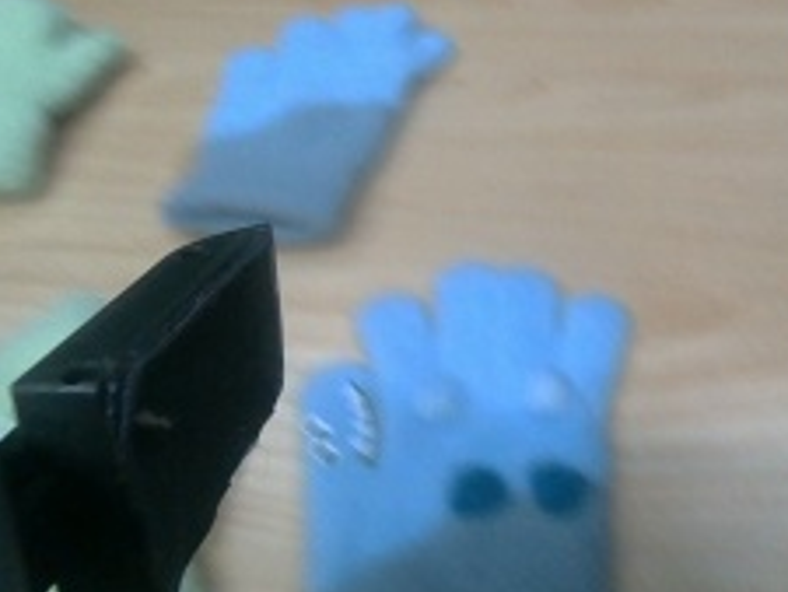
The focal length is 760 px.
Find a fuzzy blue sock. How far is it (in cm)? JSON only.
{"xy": [457, 432], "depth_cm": 19.1}
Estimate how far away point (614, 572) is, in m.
0.177
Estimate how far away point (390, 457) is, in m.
0.188
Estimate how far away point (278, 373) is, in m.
0.094
